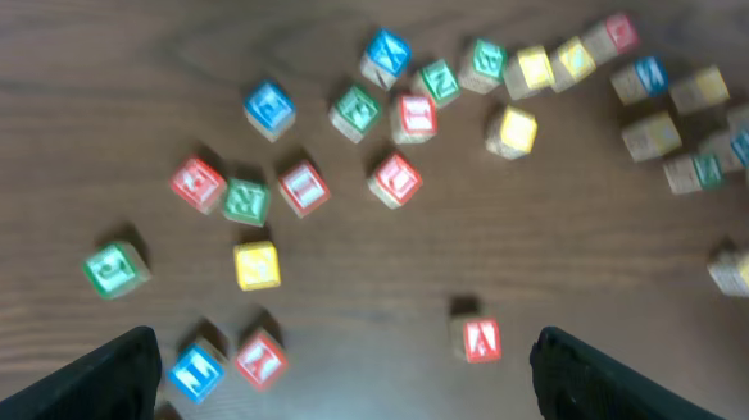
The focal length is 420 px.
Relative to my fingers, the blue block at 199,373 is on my left.
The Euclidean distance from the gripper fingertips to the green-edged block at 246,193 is 9.6 inches.
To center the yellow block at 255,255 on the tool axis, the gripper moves 2.6 inches to the left and 4.1 inches down.
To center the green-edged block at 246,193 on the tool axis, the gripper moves 2.9 inches to the left and 2.5 inches down.
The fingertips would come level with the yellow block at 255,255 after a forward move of 7.9 inches.
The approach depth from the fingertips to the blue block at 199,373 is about 5.8 inches.
